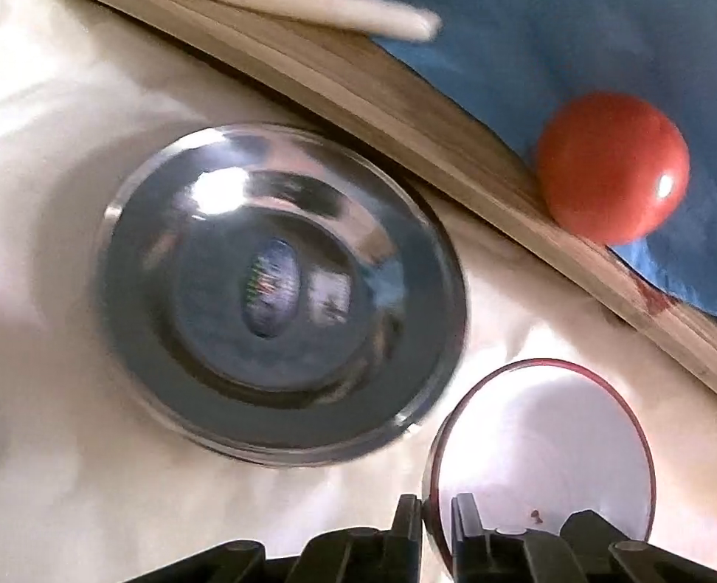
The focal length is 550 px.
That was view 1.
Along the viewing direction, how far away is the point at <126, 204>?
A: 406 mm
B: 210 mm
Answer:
B: 210 mm
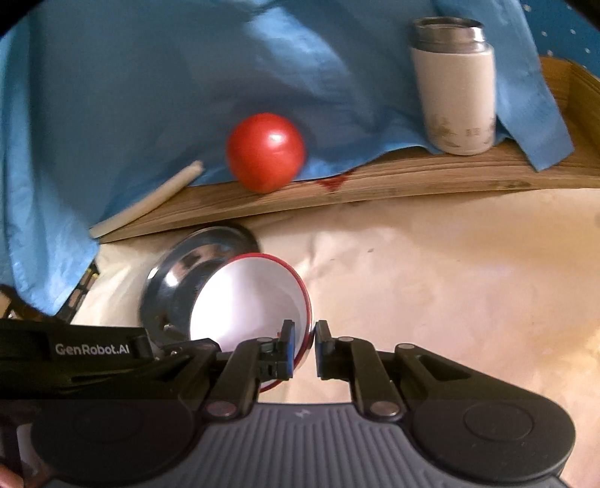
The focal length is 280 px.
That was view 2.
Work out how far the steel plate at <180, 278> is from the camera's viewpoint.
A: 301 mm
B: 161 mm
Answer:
A: 301 mm
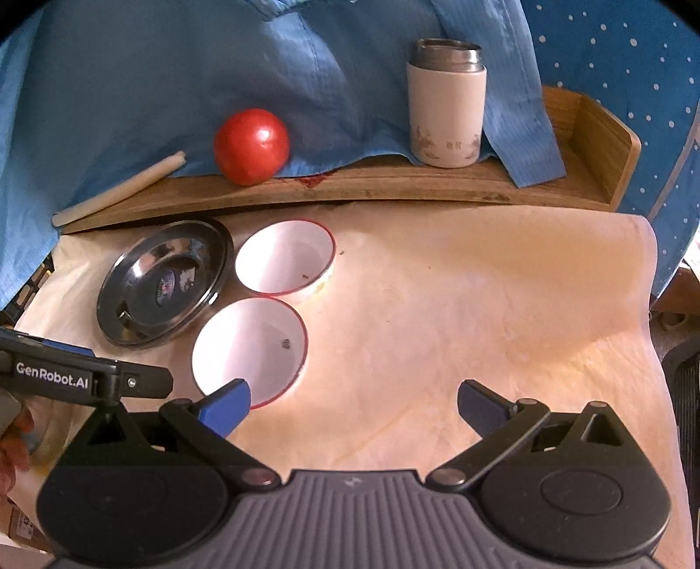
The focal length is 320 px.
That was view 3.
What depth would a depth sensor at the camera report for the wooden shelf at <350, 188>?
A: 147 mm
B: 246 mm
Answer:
B: 246 mm
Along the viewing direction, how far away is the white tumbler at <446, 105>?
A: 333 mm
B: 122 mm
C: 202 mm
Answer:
C: 202 mm
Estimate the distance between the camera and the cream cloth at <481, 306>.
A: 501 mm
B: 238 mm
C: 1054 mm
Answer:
B: 238 mm
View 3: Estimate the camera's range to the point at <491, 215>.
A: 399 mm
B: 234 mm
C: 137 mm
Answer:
B: 234 mm
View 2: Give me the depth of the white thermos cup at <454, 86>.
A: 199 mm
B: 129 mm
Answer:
B: 129 mm
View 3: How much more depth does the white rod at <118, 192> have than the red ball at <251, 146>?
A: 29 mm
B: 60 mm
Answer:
B: 60 mm
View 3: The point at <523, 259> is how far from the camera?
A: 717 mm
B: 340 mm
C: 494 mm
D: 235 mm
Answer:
D: 235 mm
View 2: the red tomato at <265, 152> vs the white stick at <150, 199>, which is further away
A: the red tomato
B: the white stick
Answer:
B: the white stick
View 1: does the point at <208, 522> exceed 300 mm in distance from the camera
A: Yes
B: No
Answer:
B: No
